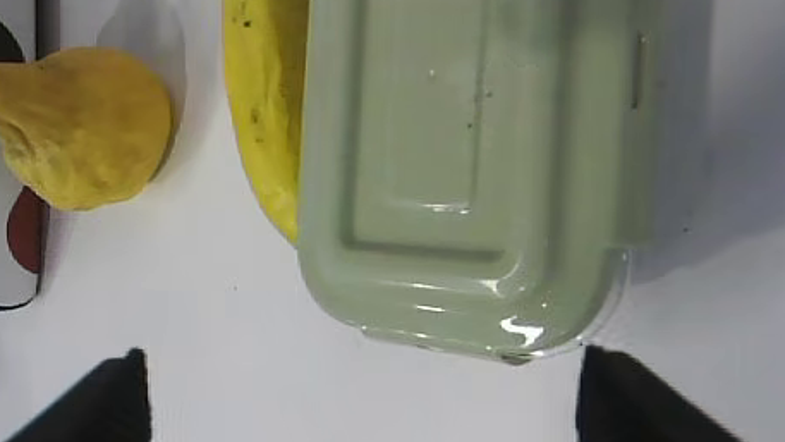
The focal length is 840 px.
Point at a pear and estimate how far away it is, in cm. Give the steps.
Pixel: (78, 117)
Edge pixels: (3, 142), (170, 113)
Size in the image = sqrt((170 - 3)^2 + (142 - 113)^2) = 169 px
True size: about 6.9 cm
Depth = focal length * true size / size in the image = 840 * 6.9 / 169 = 34.3 cm
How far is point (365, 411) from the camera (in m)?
0.315
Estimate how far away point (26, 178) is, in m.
0.363
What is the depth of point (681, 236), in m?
0.245
